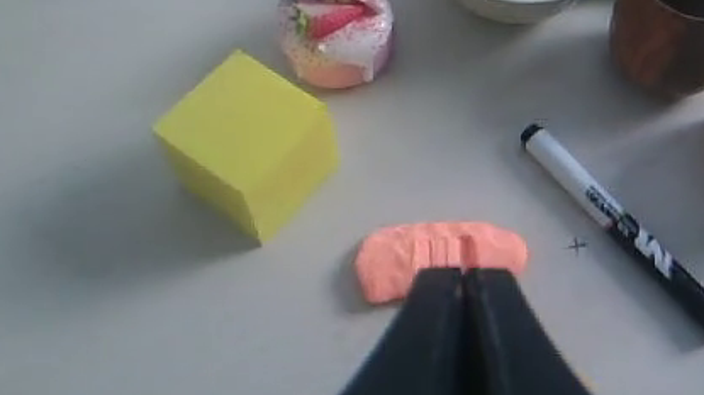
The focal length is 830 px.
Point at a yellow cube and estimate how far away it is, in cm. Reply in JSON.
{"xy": [250, 144], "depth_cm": 39.6}
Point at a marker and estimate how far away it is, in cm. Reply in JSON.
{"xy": [596, 200], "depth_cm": 44.1}
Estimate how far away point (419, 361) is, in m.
0.088
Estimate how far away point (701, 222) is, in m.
0.452
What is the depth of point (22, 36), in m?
0.497
